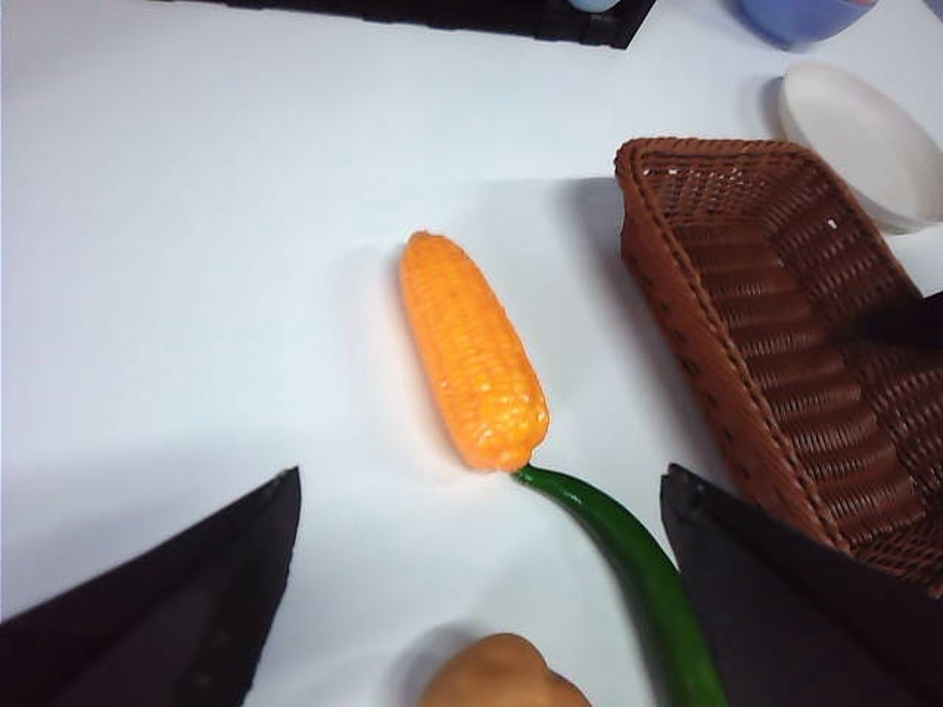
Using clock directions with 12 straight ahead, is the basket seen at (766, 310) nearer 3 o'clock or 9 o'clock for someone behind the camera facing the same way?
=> 3 o'clock
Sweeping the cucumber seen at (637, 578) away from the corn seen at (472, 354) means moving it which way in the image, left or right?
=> right
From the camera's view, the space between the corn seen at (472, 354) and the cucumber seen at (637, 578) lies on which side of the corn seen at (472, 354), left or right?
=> right
